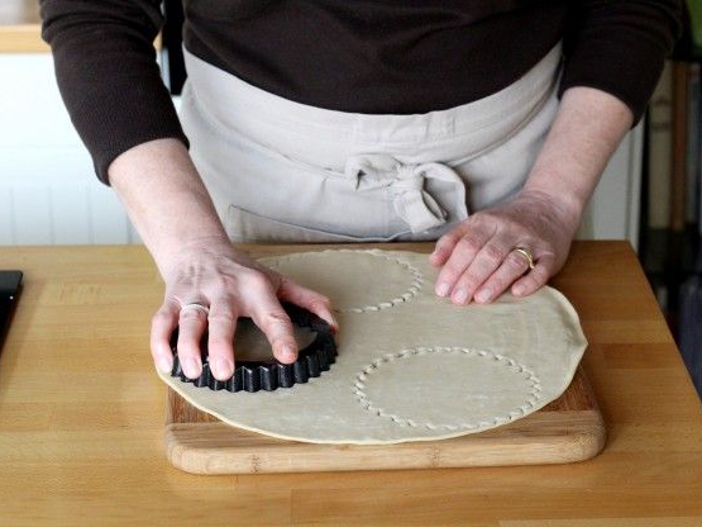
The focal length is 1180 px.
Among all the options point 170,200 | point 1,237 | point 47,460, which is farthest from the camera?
point 1,237

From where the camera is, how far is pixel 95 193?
1.82m

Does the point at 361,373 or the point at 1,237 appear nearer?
the point at 361,373

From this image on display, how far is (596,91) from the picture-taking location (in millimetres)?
1264

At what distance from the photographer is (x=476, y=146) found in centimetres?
125

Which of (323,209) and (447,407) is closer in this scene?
(447,407)

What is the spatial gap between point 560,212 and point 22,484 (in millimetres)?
605

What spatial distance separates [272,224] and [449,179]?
0.20 meters

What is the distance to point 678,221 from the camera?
205cm

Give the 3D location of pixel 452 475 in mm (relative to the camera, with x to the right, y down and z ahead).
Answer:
(72, 151, 847)

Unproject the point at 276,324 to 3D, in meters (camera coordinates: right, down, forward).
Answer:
(-0.06, 0.05, 0.92)

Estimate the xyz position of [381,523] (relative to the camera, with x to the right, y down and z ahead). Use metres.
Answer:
(0.02, 0.17, 0.79)

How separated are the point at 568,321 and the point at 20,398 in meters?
0.47

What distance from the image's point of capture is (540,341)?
990 millimetres

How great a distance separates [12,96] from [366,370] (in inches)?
40.9

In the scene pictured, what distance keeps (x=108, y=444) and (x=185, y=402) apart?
0.21ft

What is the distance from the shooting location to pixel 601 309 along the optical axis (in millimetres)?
1098

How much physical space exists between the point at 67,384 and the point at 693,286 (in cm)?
135

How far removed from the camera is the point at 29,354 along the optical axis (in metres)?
1.02

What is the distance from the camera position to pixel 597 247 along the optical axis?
1.24m

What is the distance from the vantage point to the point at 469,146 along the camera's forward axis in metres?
1.24

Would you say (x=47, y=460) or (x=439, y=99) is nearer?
(x=47, y=460)

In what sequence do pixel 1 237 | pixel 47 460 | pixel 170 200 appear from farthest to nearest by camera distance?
pixel 1 237
pixel 170 200
pixel 47 460
